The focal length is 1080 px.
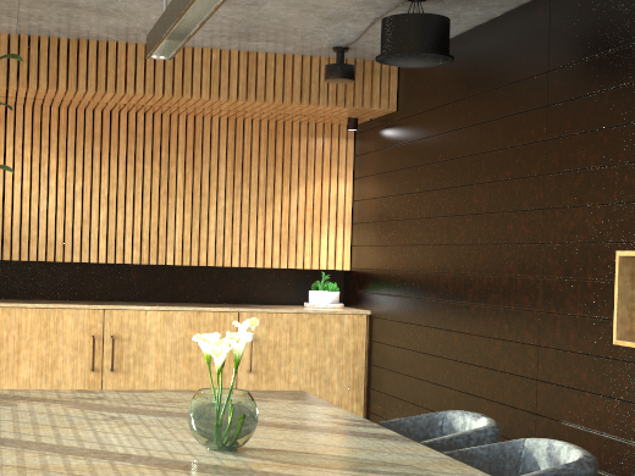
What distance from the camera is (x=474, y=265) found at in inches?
316

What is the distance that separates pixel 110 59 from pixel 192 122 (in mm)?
1495

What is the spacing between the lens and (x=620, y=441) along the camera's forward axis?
6.14m

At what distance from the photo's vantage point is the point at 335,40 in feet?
28.9

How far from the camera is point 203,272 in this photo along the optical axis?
10.5 m

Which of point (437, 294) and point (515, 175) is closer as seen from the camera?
point (515, 175)

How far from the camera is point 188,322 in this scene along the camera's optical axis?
964 cm

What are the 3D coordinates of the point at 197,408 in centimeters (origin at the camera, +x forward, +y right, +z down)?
(434, -49, 69)

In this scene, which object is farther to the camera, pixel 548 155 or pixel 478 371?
pixel 478 371

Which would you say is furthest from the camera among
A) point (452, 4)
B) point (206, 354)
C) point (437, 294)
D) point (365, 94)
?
point (365, 94)

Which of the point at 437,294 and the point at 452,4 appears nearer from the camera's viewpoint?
the point at 452,4

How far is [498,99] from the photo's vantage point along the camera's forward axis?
25.5ft

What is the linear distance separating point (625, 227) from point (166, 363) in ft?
15.4

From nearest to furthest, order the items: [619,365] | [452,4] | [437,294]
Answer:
[619,365], [452,4], [437,294]

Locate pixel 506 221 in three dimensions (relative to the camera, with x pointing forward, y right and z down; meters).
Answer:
(7.58, 1.29, -0.11)

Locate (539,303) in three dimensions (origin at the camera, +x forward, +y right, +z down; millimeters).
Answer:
(7089, 1419, 423)

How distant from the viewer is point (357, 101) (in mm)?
9554

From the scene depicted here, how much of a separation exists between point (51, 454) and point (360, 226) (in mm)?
6565

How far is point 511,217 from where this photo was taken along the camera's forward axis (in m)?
7.51

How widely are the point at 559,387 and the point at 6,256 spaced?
5307mm

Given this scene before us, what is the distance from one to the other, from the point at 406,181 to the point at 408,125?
48 cm

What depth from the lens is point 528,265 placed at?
7.25 meters

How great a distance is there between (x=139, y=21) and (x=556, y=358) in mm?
3934
